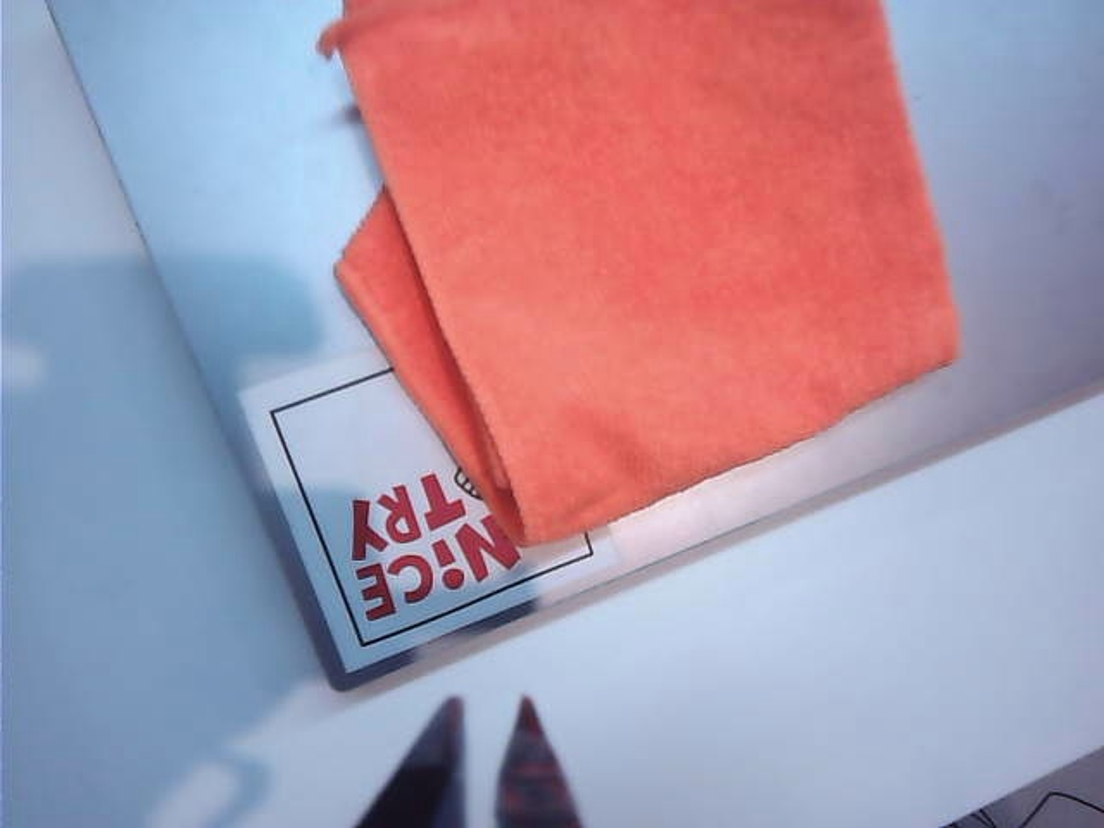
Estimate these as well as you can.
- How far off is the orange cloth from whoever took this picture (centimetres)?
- That's 23.0 cm.
